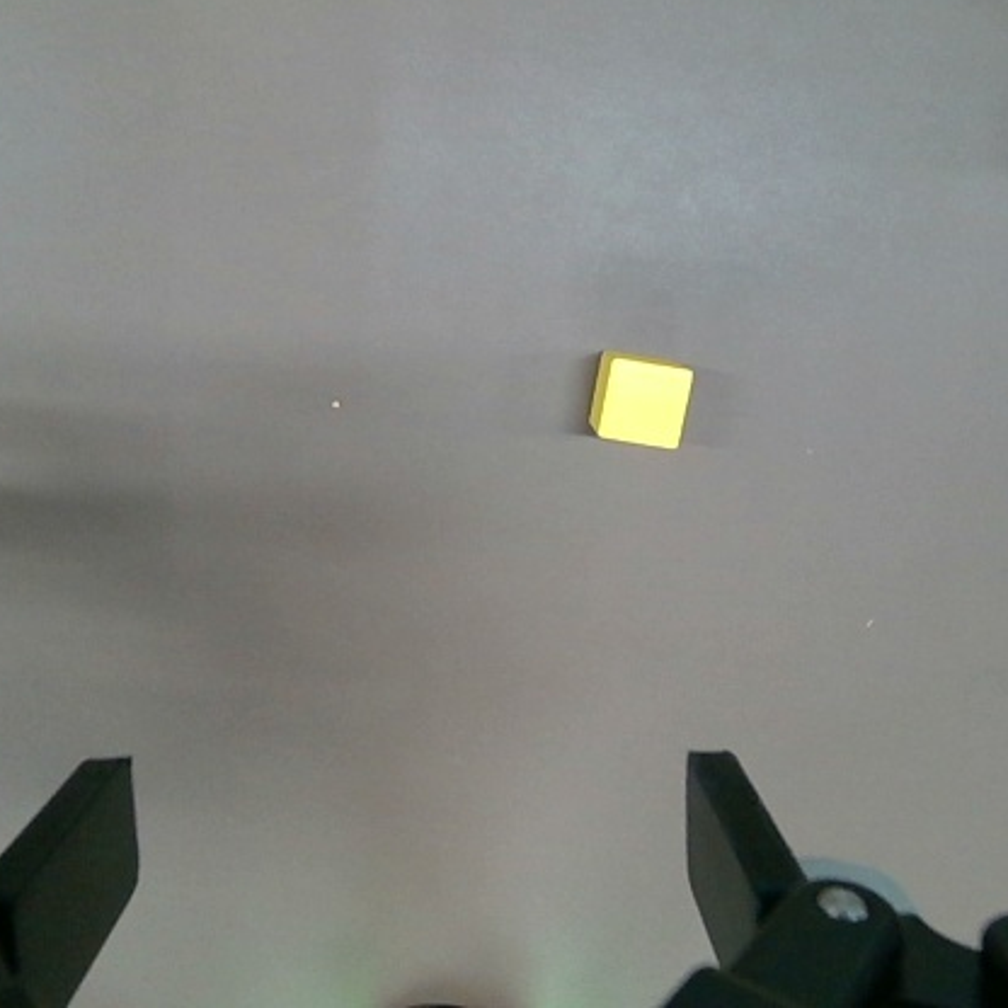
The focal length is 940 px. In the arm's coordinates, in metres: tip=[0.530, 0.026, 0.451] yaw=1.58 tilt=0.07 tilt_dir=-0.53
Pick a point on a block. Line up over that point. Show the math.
Block: pixel (643, 398)
Where the gripper would land: (475, 400)
Error right in the image ≈ 0.101 m
Error up in the image ≈ 0.008 m
Image right, in the arm's axes = (cos(yaw), sin(yaw)) = (cos(1.58), sin(1.58)) = (-0.009, 1.000)
Image up, in the arm's axes = (-sin(yaw), cos(yaw)) = (-1.000, -0.009)
Move = error right · image right + error up · image up = 0.101 · (-0.009, 1.000) + 0.008 · (-1.000, -0.009) = (-0.009, 0.101) m
Goal = tip + move = (0.530, 0.026) + (-0.009, 0.101) = (0.521, 0.127) m
Length of the move = √((-0.009)² + 0.101²) = 0.101 m
Lined up to begin with (within 0.02 m)? 0.101 ≥ 0.02, so no
